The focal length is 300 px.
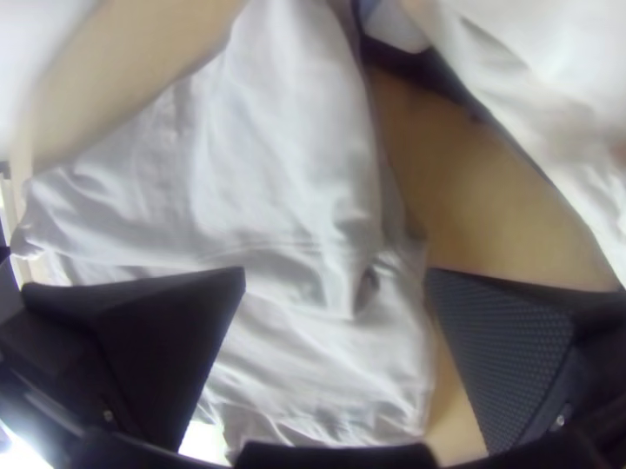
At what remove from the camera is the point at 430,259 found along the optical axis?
0.16m

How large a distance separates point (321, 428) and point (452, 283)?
213 millimetres

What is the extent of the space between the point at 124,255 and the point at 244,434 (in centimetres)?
22.1

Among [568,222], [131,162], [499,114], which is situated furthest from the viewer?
[131,162]

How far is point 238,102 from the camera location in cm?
13.5

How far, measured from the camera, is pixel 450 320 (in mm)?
87

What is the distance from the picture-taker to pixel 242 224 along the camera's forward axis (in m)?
0.15

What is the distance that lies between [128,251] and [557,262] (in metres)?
0.32

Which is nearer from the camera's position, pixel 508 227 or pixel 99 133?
pixel 508 227

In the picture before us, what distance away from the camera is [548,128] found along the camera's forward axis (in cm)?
8.7

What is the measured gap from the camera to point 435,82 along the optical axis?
12.4 centimetres

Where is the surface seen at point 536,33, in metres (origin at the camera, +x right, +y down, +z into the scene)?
(0.076, -0.067, 0.062)

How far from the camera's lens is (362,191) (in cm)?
11.4

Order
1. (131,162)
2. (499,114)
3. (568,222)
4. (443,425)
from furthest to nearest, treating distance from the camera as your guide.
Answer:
(131,162) → (443,425) → (568,222) → (499,114)

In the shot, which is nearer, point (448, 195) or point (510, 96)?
point (510, 96)

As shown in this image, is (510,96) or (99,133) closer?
(510,96)

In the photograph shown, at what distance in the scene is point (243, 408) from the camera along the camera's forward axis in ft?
0.83

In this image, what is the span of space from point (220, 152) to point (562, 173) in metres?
0.17

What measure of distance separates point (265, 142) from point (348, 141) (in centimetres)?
4.3

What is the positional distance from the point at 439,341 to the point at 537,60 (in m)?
0.17

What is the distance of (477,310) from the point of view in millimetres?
71

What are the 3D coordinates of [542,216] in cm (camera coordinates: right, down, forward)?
(13.0, -0.6, 13.3)

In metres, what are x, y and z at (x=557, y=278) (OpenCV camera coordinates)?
(0.149, 0.033, 0.137)
